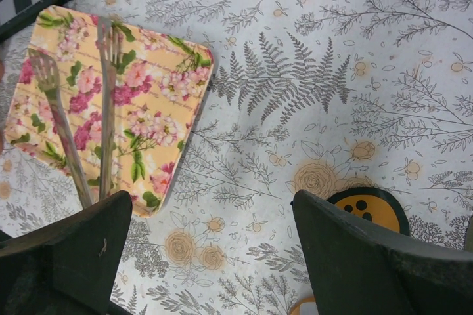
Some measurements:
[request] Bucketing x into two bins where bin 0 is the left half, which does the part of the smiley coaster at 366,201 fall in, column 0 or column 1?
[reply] column 1
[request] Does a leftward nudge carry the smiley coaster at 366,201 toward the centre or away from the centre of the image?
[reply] toward the centre
